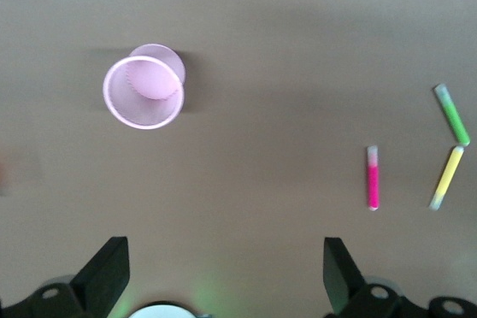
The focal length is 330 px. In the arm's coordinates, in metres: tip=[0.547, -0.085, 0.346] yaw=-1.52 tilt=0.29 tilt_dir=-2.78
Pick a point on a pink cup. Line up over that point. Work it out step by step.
Pink cup: at (142, 91)
Going straight down, the gripper lands at: (217, 90)
Offset right in the image: about -0.107 m
Offset up in the image: about 0.005 m
Image right, in the arm's axes = (cos(yaw), sin(yaw)) = (cos(-1.52), sin(-1.52)) = (0.051, -0.999)
Image up, in the arm's axes = (-sin(yaw), cos(yaw)) = (0.999, 0.051)
Move = offset right * image right + offset up * image up = -0.107 * (0.051, -0.999) + 0.005 * (0.999, 0.051) = (0.000, 0.107) m
New position = tip + move = (0.547, -0.085) + (0.000, 0.107) = (0.547, 0.022) m
Length of the move = sqrt(0.000^2 + 0.107^2) = 0.107 m
Lined up before moving (within 0.02 m)? 0.107 >= 0.02, so no
